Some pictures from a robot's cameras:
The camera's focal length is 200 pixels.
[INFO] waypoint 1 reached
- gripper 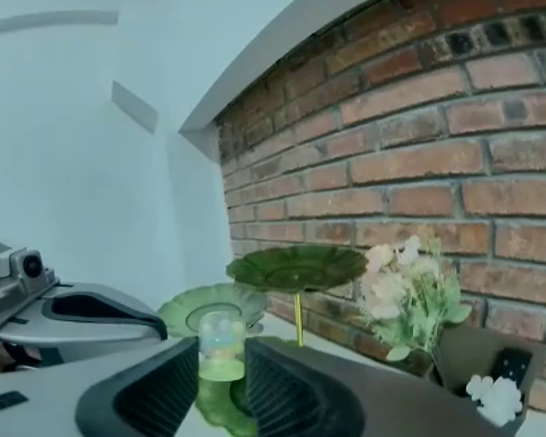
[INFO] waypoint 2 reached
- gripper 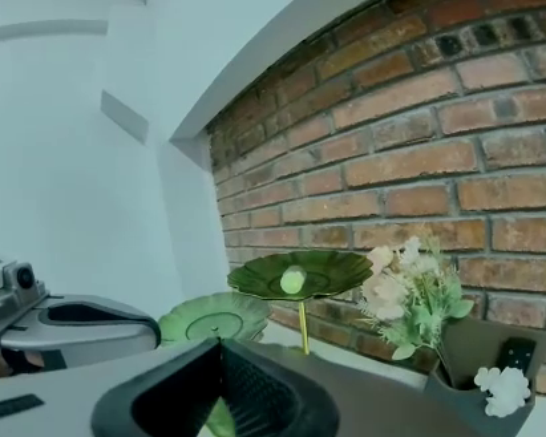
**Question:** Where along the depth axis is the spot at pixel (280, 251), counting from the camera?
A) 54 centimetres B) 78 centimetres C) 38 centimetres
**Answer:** A

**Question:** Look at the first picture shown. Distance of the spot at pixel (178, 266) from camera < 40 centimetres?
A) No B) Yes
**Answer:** A

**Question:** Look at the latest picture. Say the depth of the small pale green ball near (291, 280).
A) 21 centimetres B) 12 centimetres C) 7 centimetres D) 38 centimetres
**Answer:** A

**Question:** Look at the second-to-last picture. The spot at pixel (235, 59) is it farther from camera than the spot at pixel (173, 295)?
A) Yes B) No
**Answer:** B

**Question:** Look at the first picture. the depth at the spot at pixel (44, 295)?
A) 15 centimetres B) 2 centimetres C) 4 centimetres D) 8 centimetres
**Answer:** D

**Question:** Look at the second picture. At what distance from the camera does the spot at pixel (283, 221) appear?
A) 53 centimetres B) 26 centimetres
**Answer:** A

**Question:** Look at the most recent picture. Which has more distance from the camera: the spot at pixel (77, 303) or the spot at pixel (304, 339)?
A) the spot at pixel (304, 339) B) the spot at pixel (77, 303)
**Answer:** A

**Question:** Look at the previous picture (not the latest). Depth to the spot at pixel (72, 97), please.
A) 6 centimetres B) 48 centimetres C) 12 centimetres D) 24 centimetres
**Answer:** B

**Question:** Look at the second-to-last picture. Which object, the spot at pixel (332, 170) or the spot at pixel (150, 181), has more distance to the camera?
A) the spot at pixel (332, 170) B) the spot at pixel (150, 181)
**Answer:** B

